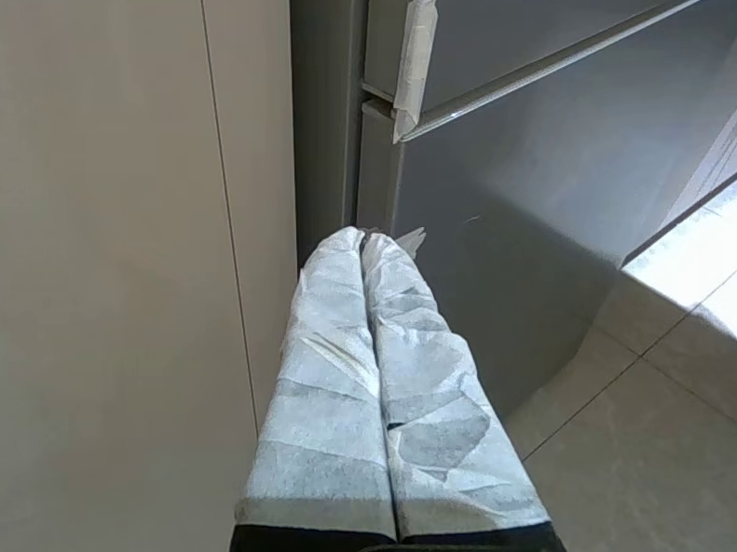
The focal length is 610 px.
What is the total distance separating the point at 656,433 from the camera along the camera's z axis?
4.085ft

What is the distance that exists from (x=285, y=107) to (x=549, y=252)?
461 millimetres

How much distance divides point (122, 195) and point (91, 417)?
0.756 ft

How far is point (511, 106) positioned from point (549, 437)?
86.3cm

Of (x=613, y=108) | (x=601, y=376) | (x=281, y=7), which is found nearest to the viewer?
(x=281, y=7)

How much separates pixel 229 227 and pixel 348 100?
14.1 cm

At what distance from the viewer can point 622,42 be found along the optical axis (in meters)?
0.59

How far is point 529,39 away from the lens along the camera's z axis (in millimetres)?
487

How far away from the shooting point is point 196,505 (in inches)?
29.90

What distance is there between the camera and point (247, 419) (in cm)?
71.3

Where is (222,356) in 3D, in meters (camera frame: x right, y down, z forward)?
(-0.149, 0.081, 0.609)

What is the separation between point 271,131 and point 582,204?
46.1 centimetres

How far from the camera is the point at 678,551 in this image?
109.0 centimetres

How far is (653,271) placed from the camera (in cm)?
156.8

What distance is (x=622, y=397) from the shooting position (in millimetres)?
1300

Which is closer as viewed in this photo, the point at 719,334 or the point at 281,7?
the point at 281,7

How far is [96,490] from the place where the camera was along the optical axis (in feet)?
1.96

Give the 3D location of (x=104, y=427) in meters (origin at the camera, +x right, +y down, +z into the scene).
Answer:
(-0.247, 0.141, 0.549)

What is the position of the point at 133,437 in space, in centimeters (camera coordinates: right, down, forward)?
(-23.4, 16.0, 58.7)

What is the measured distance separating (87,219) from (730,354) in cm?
140.1

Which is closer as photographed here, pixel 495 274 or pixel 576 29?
pixel 576 29

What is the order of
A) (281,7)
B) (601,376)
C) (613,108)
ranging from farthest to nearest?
(601,376) > (613,108) > (281,7)

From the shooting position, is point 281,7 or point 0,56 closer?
point 0,56
